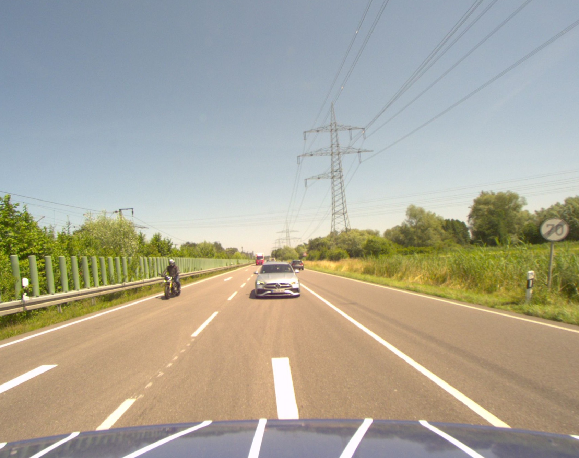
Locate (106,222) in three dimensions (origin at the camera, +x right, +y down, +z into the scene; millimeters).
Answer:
(-12030, -385, 19553)

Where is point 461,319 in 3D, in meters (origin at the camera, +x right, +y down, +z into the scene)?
(4.31, 2.32, 8.10)

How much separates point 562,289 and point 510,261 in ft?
8.27

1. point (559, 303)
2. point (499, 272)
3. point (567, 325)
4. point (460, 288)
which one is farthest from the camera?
point (460, 288)

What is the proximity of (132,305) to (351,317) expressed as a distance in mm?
8873

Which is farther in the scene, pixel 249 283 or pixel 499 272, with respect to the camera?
pixel 249 283

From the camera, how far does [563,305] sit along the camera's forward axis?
10.1 metres

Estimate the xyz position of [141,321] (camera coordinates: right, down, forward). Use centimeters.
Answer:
(-440, 271, 861)

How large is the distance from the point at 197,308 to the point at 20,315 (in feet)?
16.4

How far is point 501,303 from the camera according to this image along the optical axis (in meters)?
10.0

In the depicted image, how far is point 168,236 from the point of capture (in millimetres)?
28815

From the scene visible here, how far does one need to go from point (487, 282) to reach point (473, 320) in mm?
5668

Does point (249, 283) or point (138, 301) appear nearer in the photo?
point (138, 301)

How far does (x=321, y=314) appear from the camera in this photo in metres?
9.06

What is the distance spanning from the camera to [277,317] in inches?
343

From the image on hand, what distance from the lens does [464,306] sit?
1023cm

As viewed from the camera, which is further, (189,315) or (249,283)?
(249,283)

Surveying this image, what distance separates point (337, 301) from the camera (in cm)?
1161

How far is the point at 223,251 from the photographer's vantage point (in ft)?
216

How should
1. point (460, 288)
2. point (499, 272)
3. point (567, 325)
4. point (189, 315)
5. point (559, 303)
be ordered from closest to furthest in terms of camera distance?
point (567, 325) → point (189, 315) → point (559, 303) → point (499, 272) → point (460, 288)

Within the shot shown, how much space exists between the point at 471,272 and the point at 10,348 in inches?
650

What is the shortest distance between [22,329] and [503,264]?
16.0 meters

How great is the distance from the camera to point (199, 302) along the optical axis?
12223 millimetres
